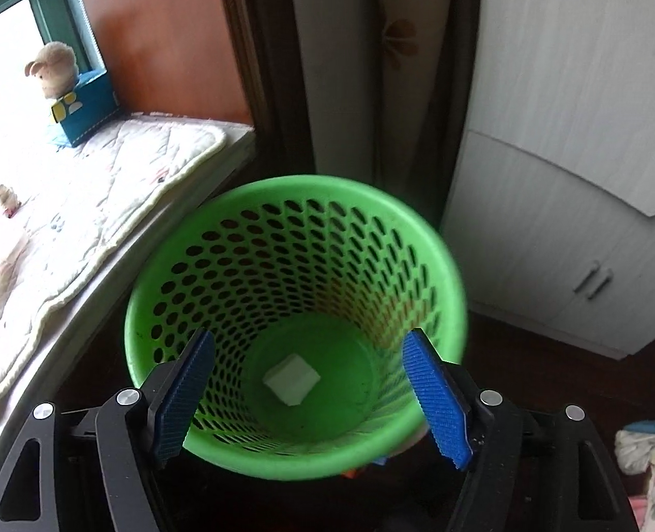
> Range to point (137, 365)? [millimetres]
roughly 203 millimetres
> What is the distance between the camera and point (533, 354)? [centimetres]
roughly 69.5 centimetres
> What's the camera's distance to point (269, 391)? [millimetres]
roughly 402 millimetres
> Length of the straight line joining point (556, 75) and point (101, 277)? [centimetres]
roughly 55.2 centimetres
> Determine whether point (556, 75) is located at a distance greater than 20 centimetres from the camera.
yes
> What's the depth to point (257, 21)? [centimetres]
roughly 23.5 centimetres
